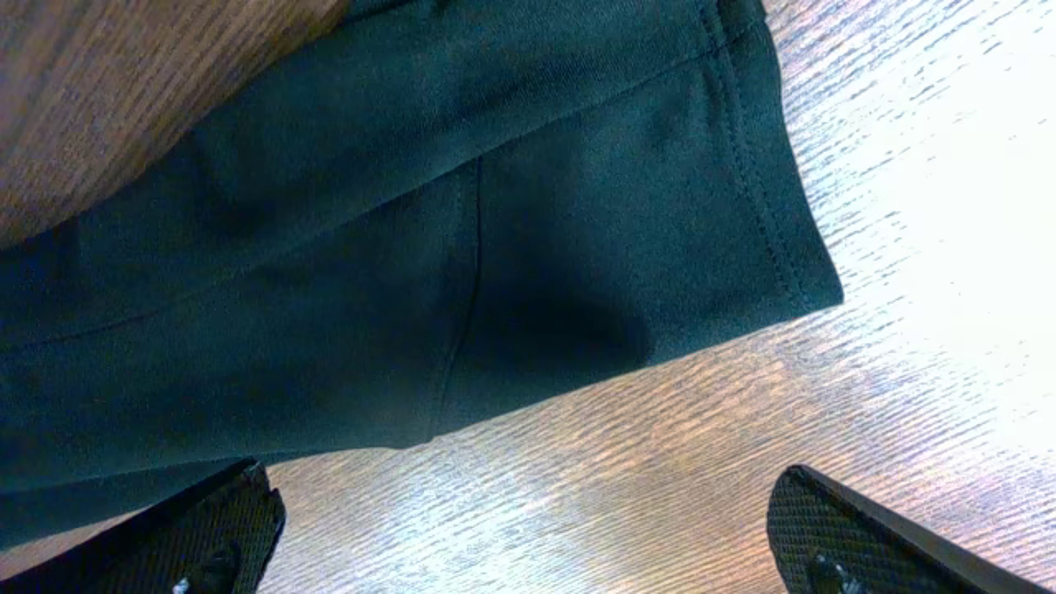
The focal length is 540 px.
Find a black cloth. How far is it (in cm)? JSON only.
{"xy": [479, 215], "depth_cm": 13.3}
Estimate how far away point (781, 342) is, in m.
0.14
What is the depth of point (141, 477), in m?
0.19
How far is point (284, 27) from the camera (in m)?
0.12
